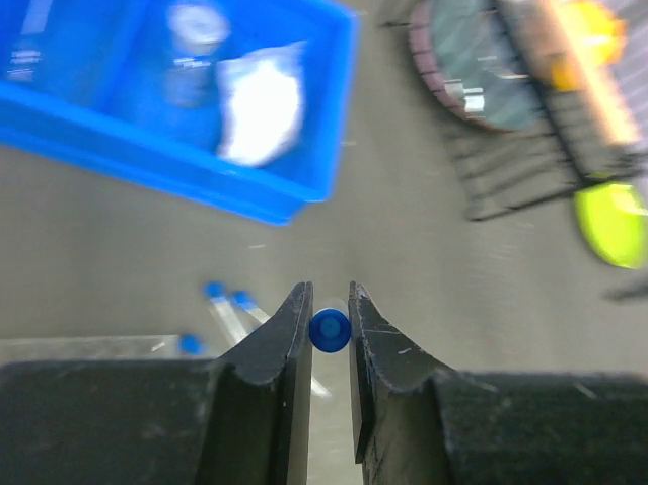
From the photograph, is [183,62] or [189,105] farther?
[189,105]

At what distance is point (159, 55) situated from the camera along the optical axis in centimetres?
36.1

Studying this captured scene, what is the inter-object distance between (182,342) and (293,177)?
17.6cm

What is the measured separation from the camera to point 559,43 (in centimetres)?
53.8

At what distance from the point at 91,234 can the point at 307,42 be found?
0.266 meters

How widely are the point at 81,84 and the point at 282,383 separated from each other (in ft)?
1.190

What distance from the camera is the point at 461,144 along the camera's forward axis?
50.5 centimetres

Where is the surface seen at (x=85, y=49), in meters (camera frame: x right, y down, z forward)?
(-0.202, -0.164, 0.335)

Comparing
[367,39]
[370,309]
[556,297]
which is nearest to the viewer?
[370,309]

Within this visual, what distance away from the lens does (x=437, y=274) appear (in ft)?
1.444

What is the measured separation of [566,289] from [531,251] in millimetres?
75

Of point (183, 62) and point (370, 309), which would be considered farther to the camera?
point (183, 62)

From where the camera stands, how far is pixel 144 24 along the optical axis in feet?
1.185

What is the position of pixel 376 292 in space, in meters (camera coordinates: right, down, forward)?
(0.054, 0.050, 0.402)

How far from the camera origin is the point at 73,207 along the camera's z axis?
0.307m

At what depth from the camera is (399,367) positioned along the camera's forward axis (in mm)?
74

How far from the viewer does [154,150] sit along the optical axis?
26.2 cm

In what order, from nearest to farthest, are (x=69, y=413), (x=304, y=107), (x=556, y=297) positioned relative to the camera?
1. (x=69, y=413)
2. (x=304, y=107)
3. (x=556, y=297)

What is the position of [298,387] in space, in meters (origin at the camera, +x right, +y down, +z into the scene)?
(-0.005, 0.029, 0.080)

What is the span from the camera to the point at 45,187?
0.991ft

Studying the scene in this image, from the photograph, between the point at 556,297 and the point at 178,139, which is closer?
the point at 178,139

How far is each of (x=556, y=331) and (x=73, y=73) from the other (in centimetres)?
59.0

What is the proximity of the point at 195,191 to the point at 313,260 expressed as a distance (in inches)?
4.92
